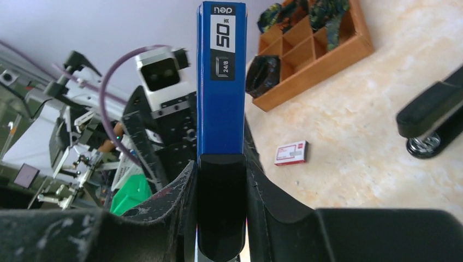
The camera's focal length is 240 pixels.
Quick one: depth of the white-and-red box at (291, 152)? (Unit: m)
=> approx. 0.439 metres
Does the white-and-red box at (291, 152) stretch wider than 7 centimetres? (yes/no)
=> no
